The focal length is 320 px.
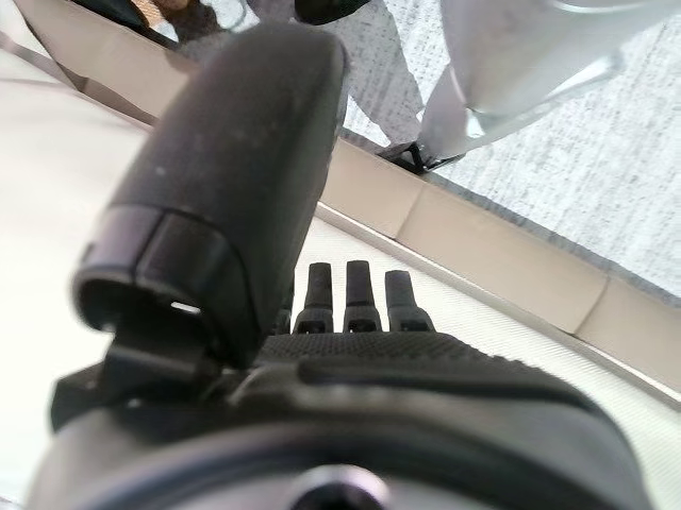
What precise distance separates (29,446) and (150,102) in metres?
0.372

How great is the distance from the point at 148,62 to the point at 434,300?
1.492ft

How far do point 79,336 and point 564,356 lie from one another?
1.152 feet

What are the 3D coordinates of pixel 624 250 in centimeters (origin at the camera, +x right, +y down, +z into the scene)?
(52.1, -0.4, 54.2)

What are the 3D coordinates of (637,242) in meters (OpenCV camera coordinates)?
(0.537, -0.016, 0.534)

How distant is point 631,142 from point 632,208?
10.5cm

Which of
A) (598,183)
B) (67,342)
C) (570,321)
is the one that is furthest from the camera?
(598,183)

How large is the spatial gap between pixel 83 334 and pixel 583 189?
688 mm

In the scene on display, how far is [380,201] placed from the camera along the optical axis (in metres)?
0.381

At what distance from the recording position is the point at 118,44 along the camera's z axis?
0.428 m

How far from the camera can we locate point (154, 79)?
415 millimetres

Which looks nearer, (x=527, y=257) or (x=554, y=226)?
(x=527, y=257)

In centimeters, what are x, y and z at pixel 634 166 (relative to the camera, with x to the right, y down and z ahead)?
(50.0, -13.5, 50.1)

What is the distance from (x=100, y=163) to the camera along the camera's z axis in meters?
0.266

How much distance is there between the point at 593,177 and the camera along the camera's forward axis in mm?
518

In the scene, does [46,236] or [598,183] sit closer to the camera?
[46,236]

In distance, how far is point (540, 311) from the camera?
34.9cm

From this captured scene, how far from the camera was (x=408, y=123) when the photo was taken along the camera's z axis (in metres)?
0.580

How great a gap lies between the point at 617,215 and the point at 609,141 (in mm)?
121

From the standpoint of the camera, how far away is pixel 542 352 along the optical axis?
23.5 centimetres

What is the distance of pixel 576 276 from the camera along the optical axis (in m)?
0.360

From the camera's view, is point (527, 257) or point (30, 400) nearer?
point (30, 400)

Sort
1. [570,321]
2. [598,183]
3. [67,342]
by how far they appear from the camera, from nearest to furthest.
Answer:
1. [67,342]
2. [570,321]
3. [598,183]
